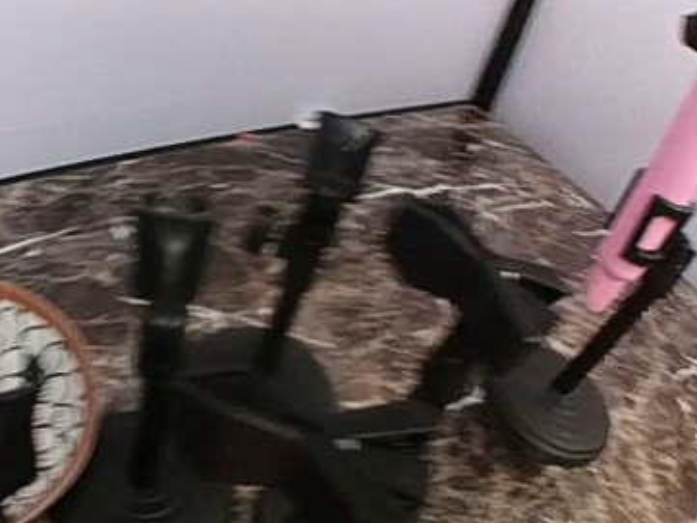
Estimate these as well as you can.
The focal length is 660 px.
In camera coordinates, the spot at pixel [377, 356] has a depth of 52.3 cm.
Comparing the spot at pixel [244, 236] with the spot at pixel [41, 253], the nearer to the camera is the spot at pixel [41, 253].
Relative to the camera, the spot at pixel [226, 464] sits at a depth of 18.0 cm.
